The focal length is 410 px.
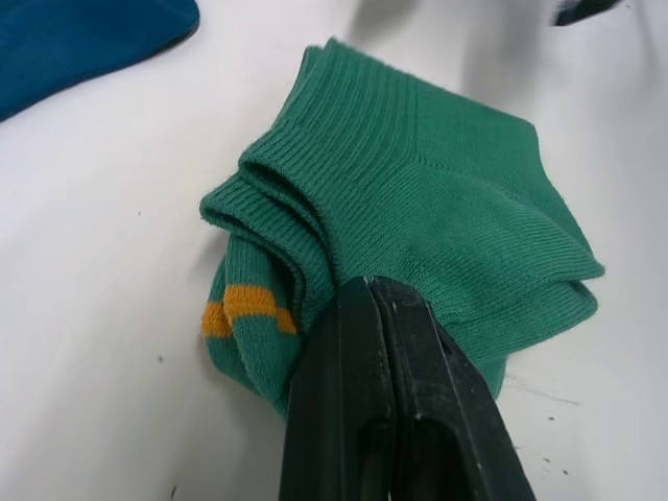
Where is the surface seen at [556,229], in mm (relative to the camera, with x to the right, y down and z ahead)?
(63, -6, 116)

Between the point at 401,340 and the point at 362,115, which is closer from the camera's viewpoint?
the point at 401,340

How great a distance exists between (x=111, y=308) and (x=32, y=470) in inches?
1.63

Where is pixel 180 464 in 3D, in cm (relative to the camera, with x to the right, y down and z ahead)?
(-3.7, 5.2, 9.8)

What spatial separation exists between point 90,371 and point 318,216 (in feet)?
0.24

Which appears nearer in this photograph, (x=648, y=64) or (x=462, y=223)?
(x=462, y=223)

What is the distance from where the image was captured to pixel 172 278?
0.12 meters

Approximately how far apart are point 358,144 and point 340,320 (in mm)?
54

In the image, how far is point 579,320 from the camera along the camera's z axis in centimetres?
10.9

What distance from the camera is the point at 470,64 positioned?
19.4 cm

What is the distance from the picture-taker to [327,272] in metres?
0.09

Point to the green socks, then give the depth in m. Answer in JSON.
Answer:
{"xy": [418, 208], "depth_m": 0.111}

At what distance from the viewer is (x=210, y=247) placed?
0.13 m

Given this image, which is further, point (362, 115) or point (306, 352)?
point (362, 115)

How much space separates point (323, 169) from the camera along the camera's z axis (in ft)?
0.31

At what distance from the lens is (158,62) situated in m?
0.17

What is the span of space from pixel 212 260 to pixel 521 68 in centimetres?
17.2

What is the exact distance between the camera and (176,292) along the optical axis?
0.394 ft
